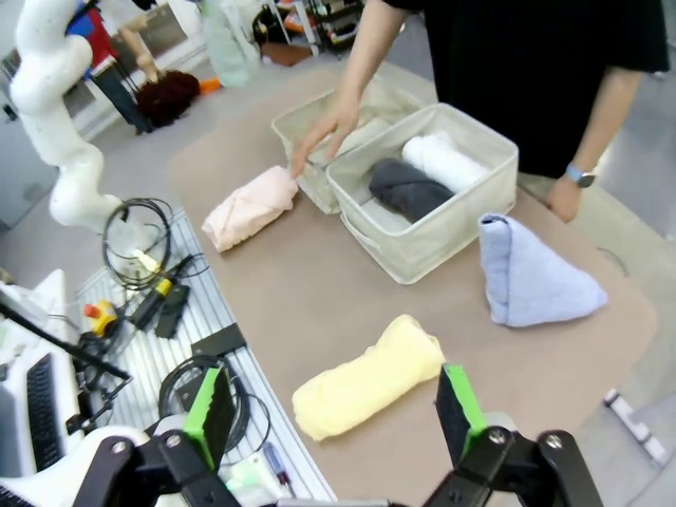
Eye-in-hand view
Please estimate how far the surface at (34, 435) lies from the surface at (191, 340). Answer in centimeters. No need to be exact. Digits only.
Answer: 57
Estimate how far from the lens the surface at (151, 155) is. Answer in centimeters. No need to be exact. Digits only.
Answer: 291
Range to the surface at (72, 418)? Answer in centimeters. No need to be exact. Digits only.
Answer: 75
From the camera, how far is the surface at (191, 340)? Answer in centimeters. No need to be exact. Digits only.
Answer: 88
